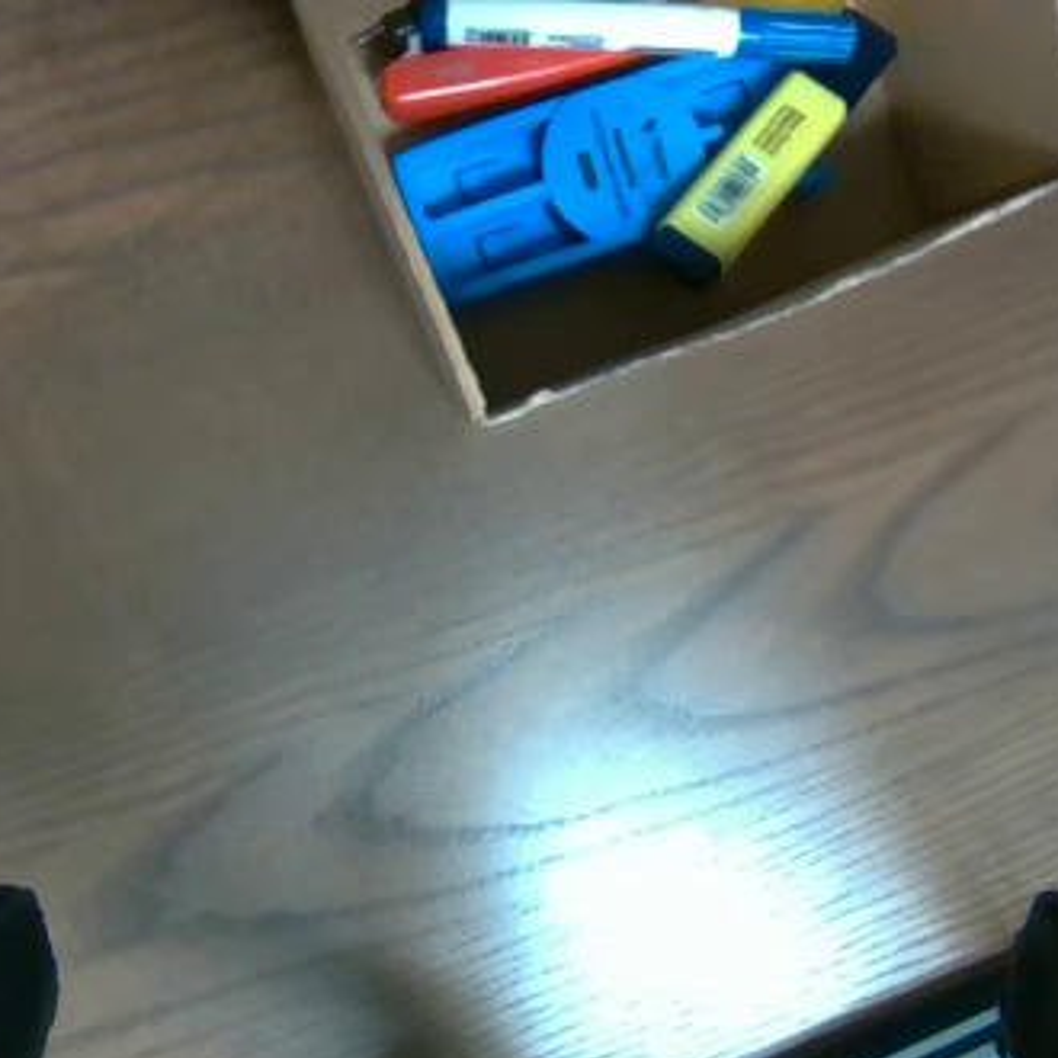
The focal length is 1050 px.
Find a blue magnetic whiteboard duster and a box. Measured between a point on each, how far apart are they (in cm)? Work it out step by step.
Blue magnetic whiteboard duster: at (537, 190), depth ≈ 34.2 cm
Box: at (973, 133), depth ≈ 33.5 cm
Difference across the image ≈ 14.2 cm
Depth difference = 34.2 - 33.5 = 0.7 cm
Straight-line distance = sqrt(difference across the image^2 + depth difference^2) = sqrt(14.2^2 + 0.7^2) = 14.2 cm
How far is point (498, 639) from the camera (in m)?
0.387
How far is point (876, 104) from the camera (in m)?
0.372
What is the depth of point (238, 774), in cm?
38.5
